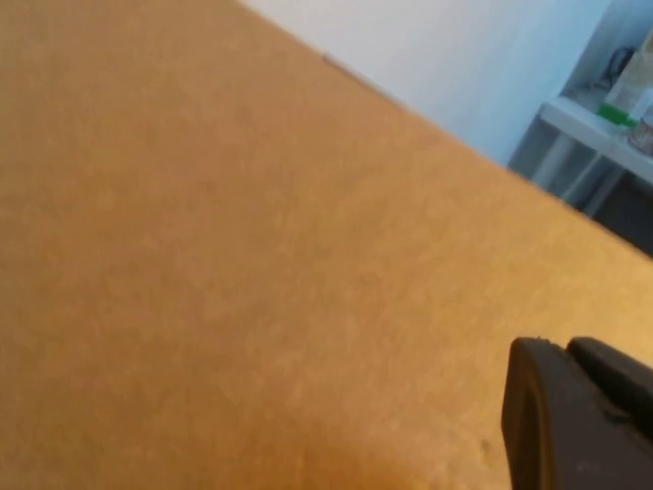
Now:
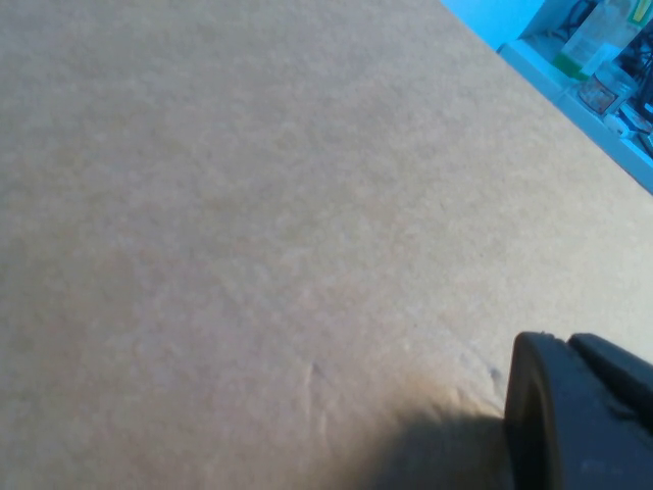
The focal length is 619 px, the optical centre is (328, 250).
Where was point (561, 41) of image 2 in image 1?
[604, 91]
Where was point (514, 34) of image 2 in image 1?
[554, 92]
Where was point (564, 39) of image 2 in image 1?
[607, 89]
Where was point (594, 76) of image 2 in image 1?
[642, 120]
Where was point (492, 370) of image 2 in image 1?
[482, 440]
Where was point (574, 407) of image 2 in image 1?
on the gripper
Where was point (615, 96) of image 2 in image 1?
out of view
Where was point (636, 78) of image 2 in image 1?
out of view
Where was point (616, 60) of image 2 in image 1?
out of view
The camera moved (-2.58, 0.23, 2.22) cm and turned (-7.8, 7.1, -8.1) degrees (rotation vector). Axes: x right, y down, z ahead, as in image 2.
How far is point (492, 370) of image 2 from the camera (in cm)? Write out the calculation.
In image 1: (482, 440)
Lens distortion: small
With the camera's turn undone = (482, 440) rotated by (7.8, -7.1, 8.1) degrees = (378, 362)
Disparity in x = 378 - 492 = -114 px
Pixels from centre = 378 - 328 = 50 px
Depth = (focal length × move right - pixels from centre × move ahead) / disparity = (619 × (-2.58) - 50 × 2.22) / (-114) = (-1597.02 - 111) / (-114) = -1708.02 / (-114) = 15.0 cm
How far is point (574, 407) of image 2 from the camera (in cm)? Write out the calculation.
In image 1: it moves with the camera, so can't triangulate
Estimated depth ≈ 8.9 cm
